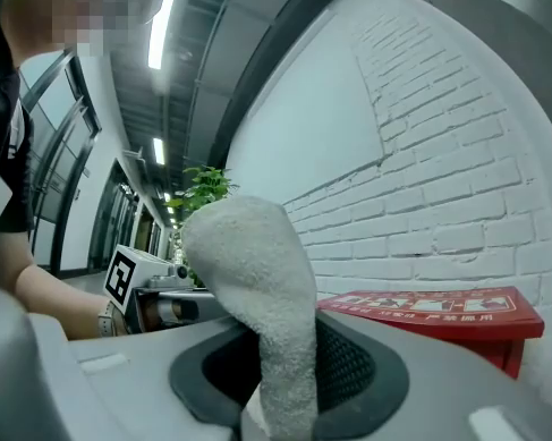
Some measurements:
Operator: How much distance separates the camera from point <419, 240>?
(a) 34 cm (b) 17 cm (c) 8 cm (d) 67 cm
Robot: (a)
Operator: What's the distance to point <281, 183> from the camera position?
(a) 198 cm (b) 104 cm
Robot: (b)
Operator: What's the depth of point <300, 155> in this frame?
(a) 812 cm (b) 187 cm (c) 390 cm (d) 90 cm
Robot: (d)
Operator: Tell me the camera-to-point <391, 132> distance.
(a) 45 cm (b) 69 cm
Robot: (a)
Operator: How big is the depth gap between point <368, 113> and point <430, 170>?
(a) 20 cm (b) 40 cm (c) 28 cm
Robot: (a)
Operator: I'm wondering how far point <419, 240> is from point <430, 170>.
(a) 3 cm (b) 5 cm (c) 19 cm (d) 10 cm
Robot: (c)
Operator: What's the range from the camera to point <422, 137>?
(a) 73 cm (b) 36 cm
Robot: (b)
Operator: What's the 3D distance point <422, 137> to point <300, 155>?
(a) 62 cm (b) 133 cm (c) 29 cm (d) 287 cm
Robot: (a)
